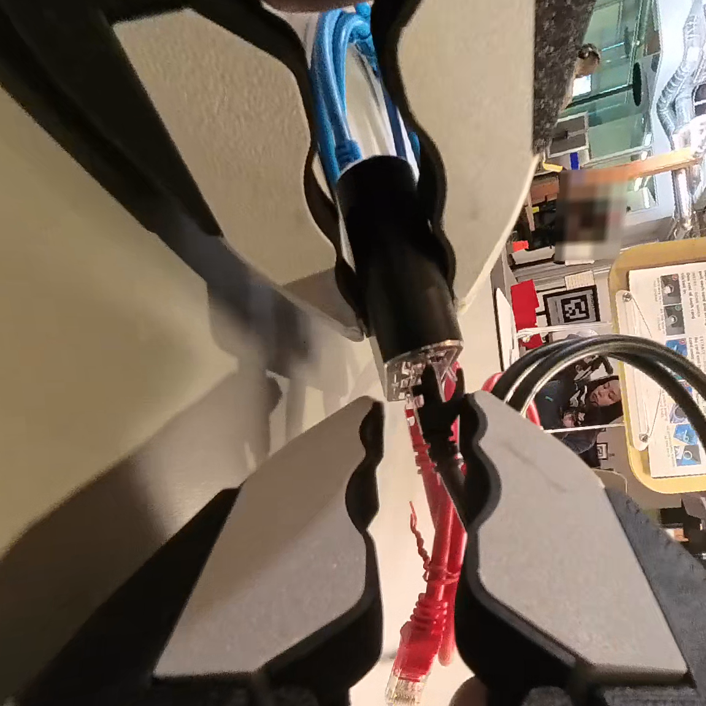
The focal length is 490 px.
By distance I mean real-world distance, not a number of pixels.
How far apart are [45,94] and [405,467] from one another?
0.19 m

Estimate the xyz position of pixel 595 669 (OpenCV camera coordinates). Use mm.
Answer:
(31, 40, 53)

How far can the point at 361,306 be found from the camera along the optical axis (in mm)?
144

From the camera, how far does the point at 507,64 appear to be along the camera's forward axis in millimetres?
101

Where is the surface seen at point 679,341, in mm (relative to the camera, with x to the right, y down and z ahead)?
(440, -14, 615)

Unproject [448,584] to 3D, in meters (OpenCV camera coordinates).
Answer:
(0.031, 0.075, 0.145)

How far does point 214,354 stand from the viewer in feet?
0.46

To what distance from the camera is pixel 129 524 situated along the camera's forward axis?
0.10 metres

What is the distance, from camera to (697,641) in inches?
2.14

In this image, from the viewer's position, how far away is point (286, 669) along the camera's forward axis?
0.06 metres

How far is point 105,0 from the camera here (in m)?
0.09

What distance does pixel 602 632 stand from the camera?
0.189 ft

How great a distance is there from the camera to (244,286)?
0.16 meters
